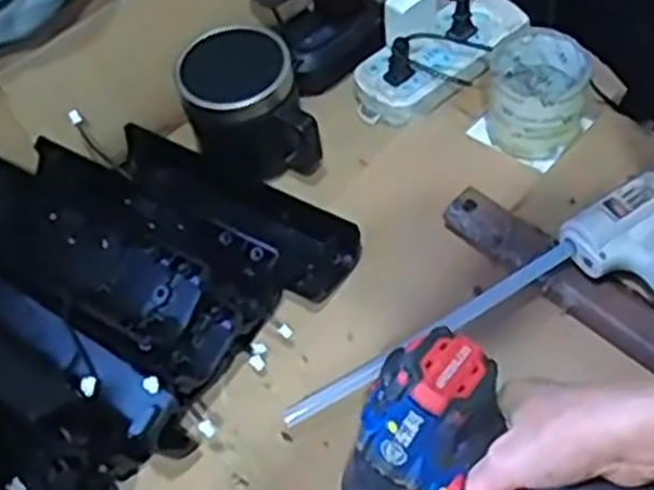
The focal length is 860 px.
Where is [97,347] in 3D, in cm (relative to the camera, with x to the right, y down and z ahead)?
(-15.3, 6.9, 60.0)

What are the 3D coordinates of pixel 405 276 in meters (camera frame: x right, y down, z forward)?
(0.065, 0.026, 0.711)

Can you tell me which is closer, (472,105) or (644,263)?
(644,263)

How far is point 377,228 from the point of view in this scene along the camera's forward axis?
0.75 m

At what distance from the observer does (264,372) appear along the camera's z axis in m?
0.66

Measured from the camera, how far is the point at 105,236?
679 mm

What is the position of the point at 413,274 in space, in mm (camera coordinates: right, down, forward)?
(72, 25, 712)

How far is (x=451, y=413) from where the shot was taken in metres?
0.44

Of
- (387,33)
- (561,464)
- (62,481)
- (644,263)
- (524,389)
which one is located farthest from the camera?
(387,33)

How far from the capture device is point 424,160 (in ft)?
2.59

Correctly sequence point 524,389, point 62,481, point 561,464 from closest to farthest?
1. point 561,464
2. point 524,389
3. point 62,481

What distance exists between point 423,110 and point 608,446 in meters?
0.46

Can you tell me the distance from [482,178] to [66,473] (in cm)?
42.1

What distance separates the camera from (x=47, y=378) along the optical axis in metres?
0.58

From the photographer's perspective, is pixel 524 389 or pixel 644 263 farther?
pixel 644 263

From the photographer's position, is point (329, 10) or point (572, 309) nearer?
point (572, 309)

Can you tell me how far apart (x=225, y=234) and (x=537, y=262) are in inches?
9.66

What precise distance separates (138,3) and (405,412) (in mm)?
510

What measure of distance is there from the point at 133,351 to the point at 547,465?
11.80 inches

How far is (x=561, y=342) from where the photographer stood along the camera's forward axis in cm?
66.4

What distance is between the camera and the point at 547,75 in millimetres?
787

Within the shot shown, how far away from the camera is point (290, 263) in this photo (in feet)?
2.38

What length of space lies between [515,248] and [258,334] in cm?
21.3
